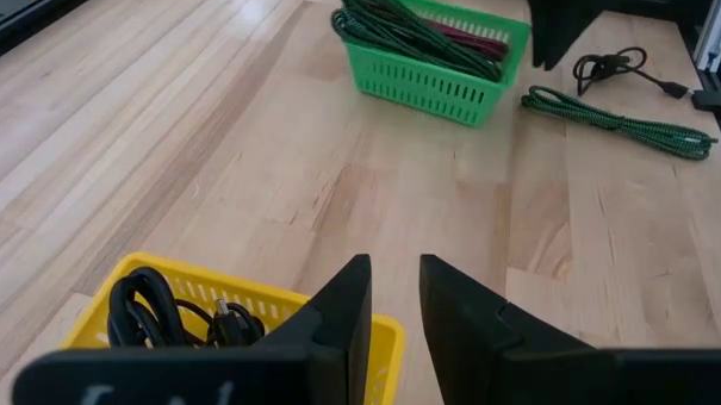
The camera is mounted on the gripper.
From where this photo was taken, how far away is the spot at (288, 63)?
Somewhere near 41 cm.
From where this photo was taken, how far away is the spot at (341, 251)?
Somewhere near 28 cm.
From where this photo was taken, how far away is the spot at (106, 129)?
Somewhere near 34 cm.
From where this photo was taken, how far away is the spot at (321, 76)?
Somewhere near 40 cm.
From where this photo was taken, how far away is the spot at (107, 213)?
Somewhere near 29 cm.
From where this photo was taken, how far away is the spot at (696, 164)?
Somewhere near 34 cm.
